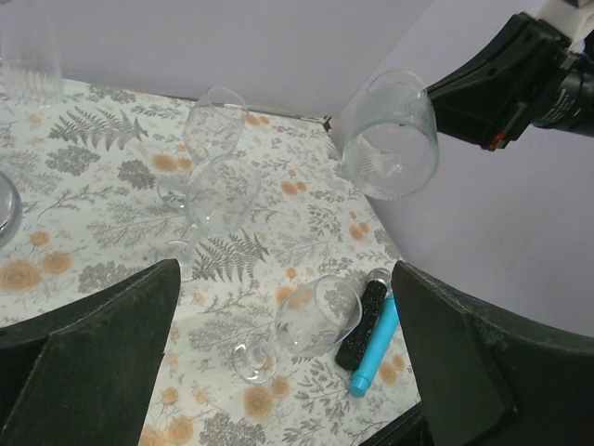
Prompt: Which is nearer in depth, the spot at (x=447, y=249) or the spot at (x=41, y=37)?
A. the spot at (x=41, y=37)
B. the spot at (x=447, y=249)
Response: A

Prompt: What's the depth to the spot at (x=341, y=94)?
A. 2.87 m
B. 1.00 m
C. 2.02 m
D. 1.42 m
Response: B

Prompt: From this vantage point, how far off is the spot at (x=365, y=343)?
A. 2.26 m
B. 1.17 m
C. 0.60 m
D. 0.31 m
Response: C

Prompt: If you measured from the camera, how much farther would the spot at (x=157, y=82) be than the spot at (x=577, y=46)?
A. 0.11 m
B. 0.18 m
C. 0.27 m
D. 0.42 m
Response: D

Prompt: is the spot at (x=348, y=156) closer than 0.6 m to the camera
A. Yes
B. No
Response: A

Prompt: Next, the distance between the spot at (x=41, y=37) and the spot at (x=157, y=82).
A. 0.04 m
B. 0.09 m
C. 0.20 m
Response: C

